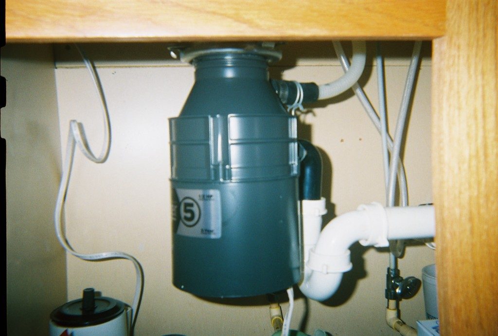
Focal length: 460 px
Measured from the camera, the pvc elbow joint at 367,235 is 58.1cm away.
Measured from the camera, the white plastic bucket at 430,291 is 73.0cm away.
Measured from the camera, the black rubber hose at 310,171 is 62.6cm away.
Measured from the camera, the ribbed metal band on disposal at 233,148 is 53.4cm away.
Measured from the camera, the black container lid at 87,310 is 65.8cm away.
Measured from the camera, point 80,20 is 38.5cm away.
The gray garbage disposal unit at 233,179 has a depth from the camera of 53.3cm.
